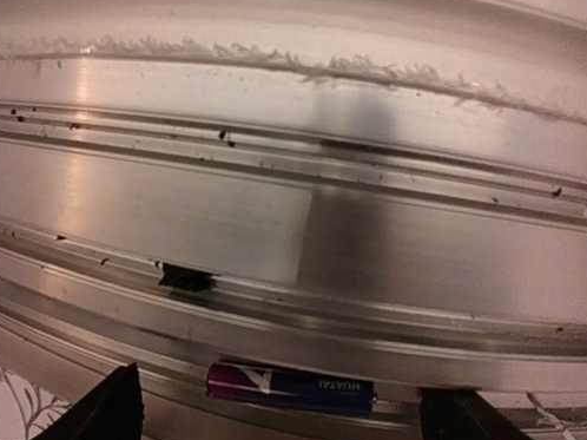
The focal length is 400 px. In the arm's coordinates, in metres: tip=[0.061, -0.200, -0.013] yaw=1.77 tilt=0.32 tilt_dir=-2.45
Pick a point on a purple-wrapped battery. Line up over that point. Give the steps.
Purple-wrapped battery: pixel (266, 386)
Going straight down, the gripper lands at: (282, 390)
Error right in the picture ≈ -0.002 m
Error up in the picture ≈ 0.006 m
Picture right, in the arm's axes = (cos(yaw), sin(yaw)) = (cos(1.77), sin(1.77)) = (-0.198, 0.980)
Picture up, in the arm's axes = (-sin(yaw), cos(yaw)) = (-0.980, -0.198)
Move = error right × picture right + error up × picture up = -0.002 × (-0.198, 0.980) + 0.006 × (-0.980, -0.198) = (-0.005, -0.003) m
Goal = tip + move = (0.061, -0.200) + (-0.005, -0.003) = (0.056, -0.203) m
Distance to move = √((-0.005)² + (-0.003)²) = 0.006 m
Lined up already (within 0.02 m)? 0.006 < 0.02, so yes
